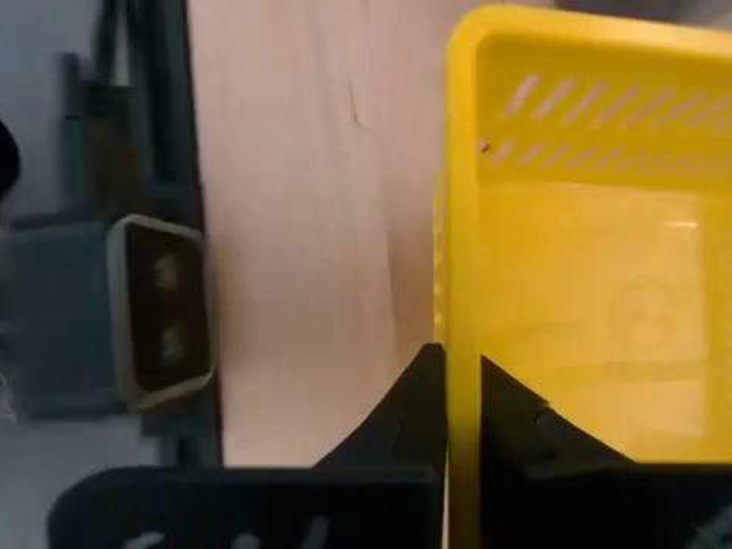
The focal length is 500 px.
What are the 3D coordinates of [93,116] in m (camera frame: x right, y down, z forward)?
(-0.068, -0.039, 0.129)

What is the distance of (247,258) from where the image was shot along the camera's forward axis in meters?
0.163

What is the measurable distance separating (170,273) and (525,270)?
0.101 m

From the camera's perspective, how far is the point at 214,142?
6.48 inches

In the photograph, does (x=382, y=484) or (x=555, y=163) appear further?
(x=555, y=163)

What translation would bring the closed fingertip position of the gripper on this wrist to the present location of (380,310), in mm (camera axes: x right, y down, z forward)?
(-14, -8, 53)

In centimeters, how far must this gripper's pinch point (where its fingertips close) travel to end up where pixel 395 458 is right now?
5.1

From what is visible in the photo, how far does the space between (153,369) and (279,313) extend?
1.93 inches

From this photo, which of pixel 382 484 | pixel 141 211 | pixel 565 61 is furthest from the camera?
pixel 141 211

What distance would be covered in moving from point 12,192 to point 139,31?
2.55 inches

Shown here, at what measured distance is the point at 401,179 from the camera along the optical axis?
16.2cm

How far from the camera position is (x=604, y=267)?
0.151m

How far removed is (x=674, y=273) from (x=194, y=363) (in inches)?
5.84

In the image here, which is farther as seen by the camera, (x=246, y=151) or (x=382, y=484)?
(x=246, y=151)

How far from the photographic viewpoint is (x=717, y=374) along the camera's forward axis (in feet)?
0.500

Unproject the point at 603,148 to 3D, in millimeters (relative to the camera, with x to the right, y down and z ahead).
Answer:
(66, -35, 132)

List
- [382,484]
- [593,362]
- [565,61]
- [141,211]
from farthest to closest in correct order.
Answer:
[593,362] → [141,211] → [565,61] → [382,484]

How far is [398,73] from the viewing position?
0.163m

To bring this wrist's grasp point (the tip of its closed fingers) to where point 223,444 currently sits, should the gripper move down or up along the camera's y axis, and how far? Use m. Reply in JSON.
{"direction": "down", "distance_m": 0.035}

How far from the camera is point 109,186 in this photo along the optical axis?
124mm

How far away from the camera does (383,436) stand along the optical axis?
65mm

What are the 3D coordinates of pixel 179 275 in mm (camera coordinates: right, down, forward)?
(-48, 0, 132)

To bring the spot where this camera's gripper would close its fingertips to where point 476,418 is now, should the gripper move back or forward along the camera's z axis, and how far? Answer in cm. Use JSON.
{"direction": "back", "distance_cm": 3.3}

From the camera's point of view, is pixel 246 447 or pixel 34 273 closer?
pixel 34 273

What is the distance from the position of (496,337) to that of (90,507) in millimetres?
128

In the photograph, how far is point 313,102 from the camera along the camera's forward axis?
0.537ft

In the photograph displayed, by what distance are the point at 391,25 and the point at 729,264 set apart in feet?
0.450
